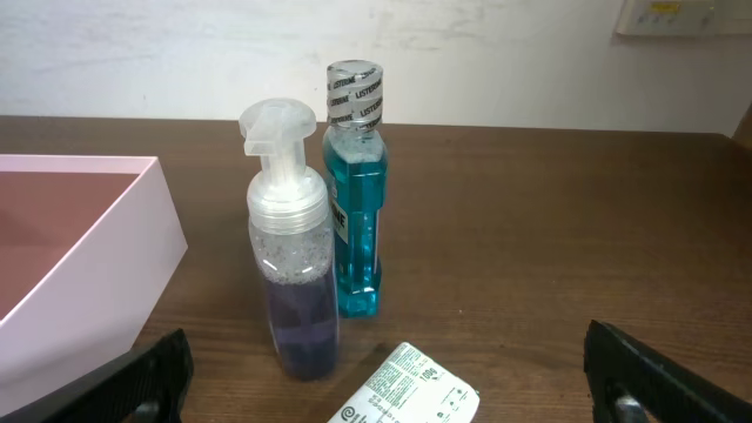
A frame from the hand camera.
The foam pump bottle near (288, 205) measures 1.6 in across.
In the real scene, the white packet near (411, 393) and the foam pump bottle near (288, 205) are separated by 4.8 in, point to point.
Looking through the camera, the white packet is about 8.2 in away.
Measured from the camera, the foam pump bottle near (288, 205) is 7.2 in away.
